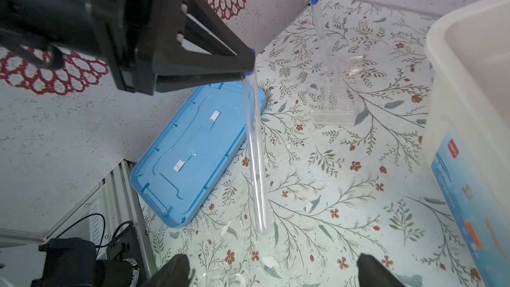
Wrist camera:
Prompt: tcp to the blue lid at (177,172) along the approach axis, how far
Answer in millimetres.
Response: Approximately 331 millimetres.

Prompt: Would you need to slide right to line up with the blue lid at (177,172)?
Response: No.

